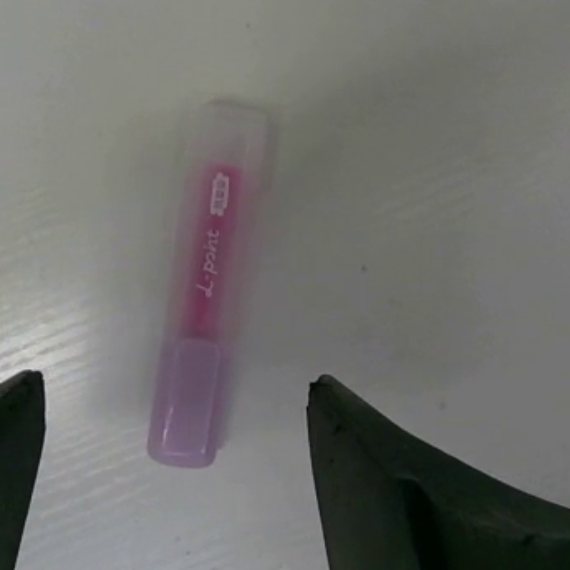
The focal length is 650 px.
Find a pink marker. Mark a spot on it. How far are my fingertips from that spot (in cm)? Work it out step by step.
Where the fingertips would meet: at (172, 388), depth ≈ 14.9 cm
Pink marker: at (229, 148), depth ≈ 21.1 cm
Ahead = object depth - fingertip depth = 21.1 - 14.9 = 6.2 cm
Right of the fingertips ≈ 1.6 cm
Down from the fingertips ≈ -7.0 cm
Total distance = √(ahead² + right² + down²) = √(6.2² + 1.6² + (-7.0)²) = 9.5 cm
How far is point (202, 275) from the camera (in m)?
0.214
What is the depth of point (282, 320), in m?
0.219
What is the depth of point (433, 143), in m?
0.212
